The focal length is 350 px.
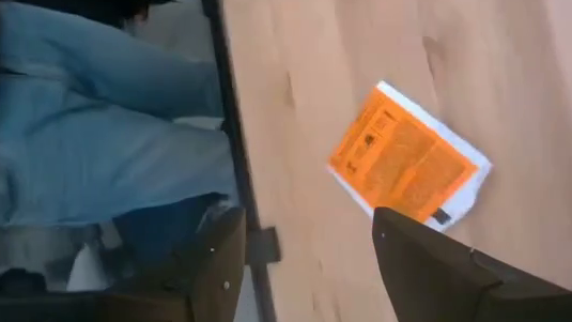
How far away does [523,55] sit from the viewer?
151 mm

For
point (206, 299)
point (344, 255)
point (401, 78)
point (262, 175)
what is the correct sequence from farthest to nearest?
1. point (262, 175)
2. point (344, 255)
3. point (401, 78)
4. point (206, 299)

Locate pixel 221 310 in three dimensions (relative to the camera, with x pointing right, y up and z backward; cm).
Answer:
(-1.4, -3.3, -7.6)

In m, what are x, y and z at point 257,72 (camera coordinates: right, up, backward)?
(-0.022, 0.068, -0.266)

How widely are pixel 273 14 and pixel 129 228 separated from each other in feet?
2.65

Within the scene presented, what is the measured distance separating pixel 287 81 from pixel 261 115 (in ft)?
0.11

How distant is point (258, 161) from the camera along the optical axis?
26.8 cm

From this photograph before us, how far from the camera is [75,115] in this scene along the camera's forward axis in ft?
1.95

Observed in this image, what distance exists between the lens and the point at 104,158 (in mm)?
608

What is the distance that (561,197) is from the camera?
5.67 inches

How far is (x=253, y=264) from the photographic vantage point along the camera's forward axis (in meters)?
0.27

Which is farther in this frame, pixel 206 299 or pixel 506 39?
pixel 506 39

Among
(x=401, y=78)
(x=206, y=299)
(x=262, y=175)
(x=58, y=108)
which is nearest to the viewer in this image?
(x=206, y=299)

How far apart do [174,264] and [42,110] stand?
62.5 centimetres

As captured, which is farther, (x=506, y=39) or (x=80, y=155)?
(x=80, y=155)

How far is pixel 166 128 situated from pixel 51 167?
220 mm

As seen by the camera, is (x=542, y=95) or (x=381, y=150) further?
(x=381, y=150)

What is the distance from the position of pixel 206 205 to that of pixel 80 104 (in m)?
0.38

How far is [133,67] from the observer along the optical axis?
738 mm

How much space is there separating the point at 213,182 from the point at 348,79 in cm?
61.8

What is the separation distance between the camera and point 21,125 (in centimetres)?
52.7

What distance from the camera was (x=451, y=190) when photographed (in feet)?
0.54

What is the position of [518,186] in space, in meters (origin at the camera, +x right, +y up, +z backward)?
(0.103, -0.011, -0.154)
